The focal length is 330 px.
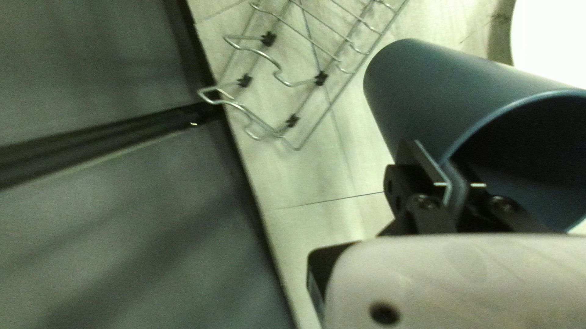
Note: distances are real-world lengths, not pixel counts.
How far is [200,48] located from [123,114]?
158 mm

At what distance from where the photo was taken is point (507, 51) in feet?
1.18

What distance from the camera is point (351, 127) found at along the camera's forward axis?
0.45 meters

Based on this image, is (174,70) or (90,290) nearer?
(90,290)

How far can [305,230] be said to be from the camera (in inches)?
20.78

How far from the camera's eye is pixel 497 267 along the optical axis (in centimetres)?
7.3

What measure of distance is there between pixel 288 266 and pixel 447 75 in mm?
468

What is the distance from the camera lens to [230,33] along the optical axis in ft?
1.55

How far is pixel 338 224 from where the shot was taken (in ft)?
1.65

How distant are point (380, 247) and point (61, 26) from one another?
462mm

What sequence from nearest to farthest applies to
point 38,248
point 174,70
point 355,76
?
point 38,248, point 355,76, point 174,70

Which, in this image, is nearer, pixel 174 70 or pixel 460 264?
pixel 460 264

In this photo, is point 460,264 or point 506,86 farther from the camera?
point 506,86

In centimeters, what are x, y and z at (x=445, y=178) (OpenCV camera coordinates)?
(5.7, 0.5, 12.1)

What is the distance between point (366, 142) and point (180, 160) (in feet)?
0.86

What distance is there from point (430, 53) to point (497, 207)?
111 mm

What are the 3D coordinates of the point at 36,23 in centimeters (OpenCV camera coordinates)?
(-28.4, -15.7, 36.6)

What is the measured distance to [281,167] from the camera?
50.9 centimetres

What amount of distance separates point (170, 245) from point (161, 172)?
9.6cm

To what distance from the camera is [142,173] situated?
420mm

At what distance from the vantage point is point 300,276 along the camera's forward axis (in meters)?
0.56

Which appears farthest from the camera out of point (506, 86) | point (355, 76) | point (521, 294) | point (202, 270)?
point (202, 270)

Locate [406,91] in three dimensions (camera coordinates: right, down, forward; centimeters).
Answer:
(6.0, -3.8, 17.2)
